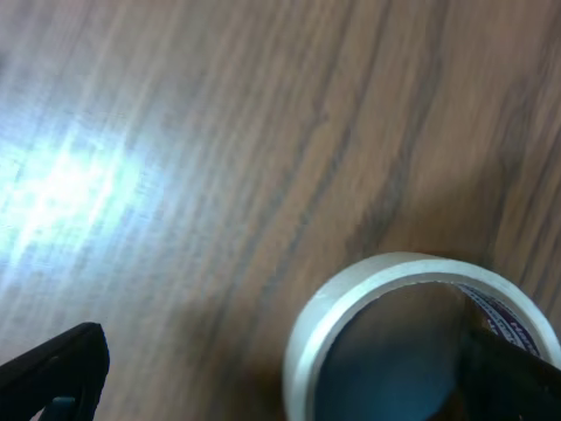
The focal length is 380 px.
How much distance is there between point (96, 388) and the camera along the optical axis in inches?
3.60

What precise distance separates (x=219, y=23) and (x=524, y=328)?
0.147 metres

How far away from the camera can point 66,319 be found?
0.127 m

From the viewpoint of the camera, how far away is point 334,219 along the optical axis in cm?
13.6

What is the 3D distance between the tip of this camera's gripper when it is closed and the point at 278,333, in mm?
40

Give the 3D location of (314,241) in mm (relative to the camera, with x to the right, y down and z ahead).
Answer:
(12, 11, 136)

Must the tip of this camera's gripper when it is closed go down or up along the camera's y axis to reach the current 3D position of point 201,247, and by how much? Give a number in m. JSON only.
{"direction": "up", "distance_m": 0.021}

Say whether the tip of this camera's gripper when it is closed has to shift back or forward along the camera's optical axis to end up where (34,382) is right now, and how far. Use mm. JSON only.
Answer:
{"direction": "back", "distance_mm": 27}

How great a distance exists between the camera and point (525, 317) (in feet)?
0.406

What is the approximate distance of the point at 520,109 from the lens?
14.4cm

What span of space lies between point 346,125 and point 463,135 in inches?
1.77

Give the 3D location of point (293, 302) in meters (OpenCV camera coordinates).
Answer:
(0.005, 0.032, 0.135)

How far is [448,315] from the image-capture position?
0.140 metres

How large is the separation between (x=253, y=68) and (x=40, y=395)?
112 mm

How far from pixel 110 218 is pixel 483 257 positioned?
0.135m

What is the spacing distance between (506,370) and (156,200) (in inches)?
4.30

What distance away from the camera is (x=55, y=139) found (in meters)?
0.127

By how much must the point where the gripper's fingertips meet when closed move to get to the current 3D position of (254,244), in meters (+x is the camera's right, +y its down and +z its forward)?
(-0.008, -0.022, 0.038)

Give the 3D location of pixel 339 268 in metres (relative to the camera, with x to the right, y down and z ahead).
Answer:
(0.021, 0.021, 0.136)

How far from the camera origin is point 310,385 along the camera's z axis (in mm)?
118

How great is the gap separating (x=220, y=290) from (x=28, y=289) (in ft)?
0.209

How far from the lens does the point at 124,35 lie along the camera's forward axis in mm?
130
